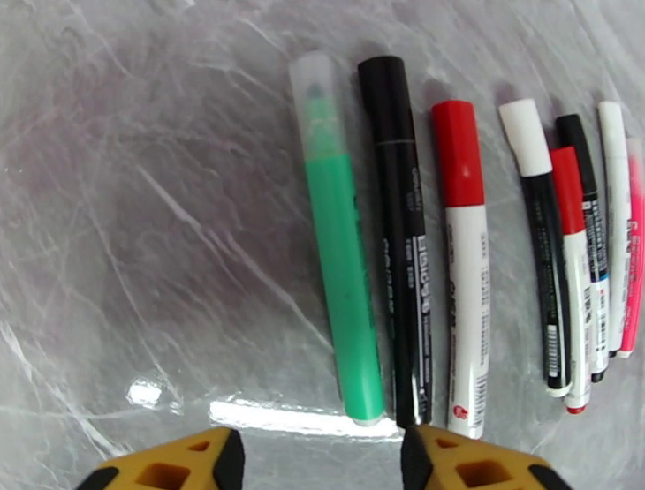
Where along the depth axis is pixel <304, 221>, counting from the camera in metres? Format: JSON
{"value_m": 0.127}
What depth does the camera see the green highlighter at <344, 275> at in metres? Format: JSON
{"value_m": 0.119}
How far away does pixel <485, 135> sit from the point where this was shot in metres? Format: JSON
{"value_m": 0.137}
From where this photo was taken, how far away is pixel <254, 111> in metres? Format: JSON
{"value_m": 0.120}
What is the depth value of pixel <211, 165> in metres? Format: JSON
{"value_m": 0.119}
